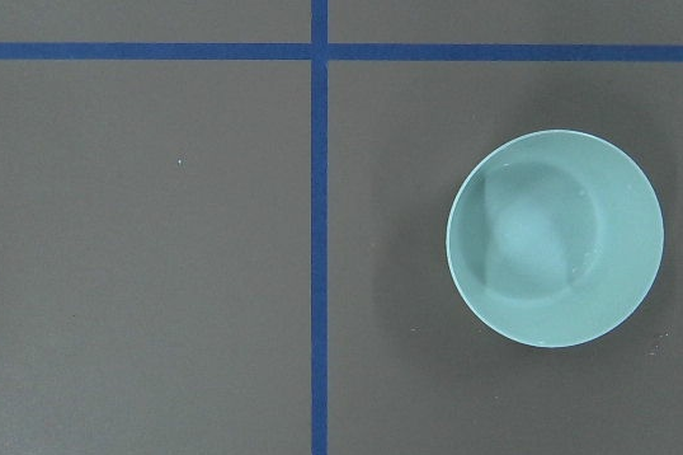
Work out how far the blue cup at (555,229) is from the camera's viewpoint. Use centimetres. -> 37.3 cm
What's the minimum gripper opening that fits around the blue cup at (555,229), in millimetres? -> 127 mm
